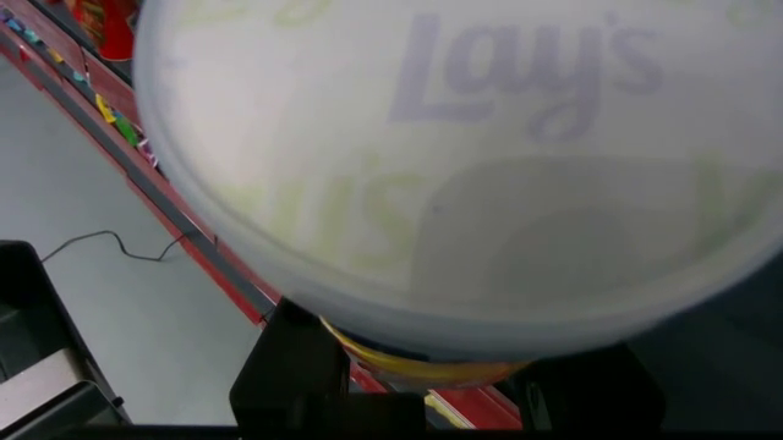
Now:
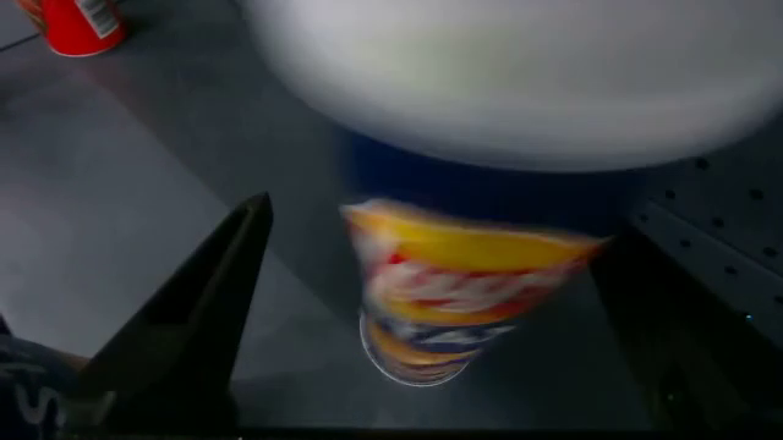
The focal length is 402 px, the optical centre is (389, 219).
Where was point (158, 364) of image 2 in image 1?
on the gripper
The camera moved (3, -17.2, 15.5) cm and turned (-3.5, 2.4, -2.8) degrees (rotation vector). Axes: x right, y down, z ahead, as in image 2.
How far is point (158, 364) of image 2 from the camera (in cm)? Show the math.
In image 1: it moves with the camera, so can't triangulate
Depth ≈ 6.7 cm
